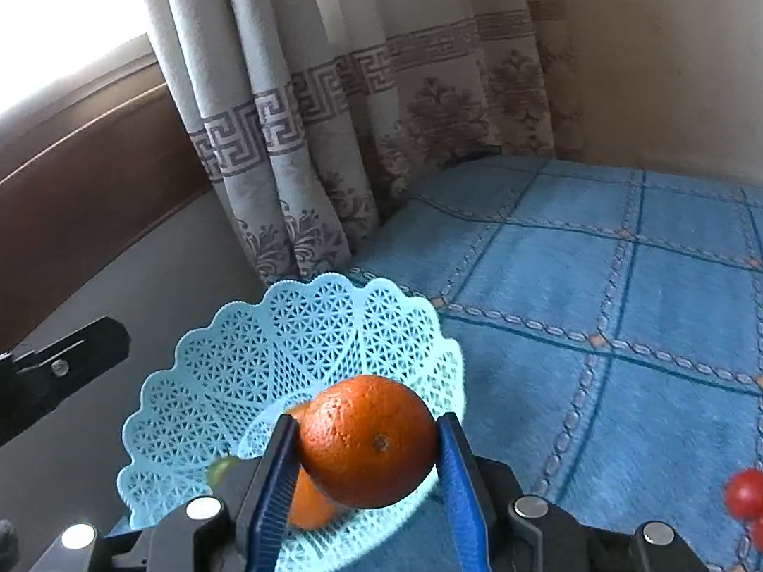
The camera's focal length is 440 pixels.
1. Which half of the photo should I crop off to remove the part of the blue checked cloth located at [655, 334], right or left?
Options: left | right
right
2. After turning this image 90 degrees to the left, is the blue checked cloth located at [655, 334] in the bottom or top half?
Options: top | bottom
top
